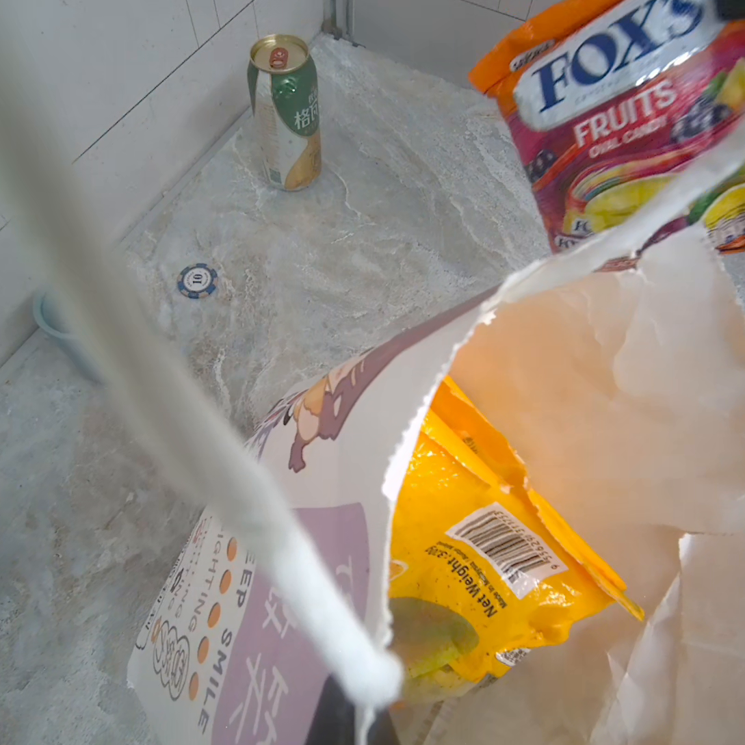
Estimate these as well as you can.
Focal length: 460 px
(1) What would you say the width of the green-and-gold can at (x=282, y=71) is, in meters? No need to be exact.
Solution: 0.06 m
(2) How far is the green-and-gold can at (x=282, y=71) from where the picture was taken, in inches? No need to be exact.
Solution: 17 in
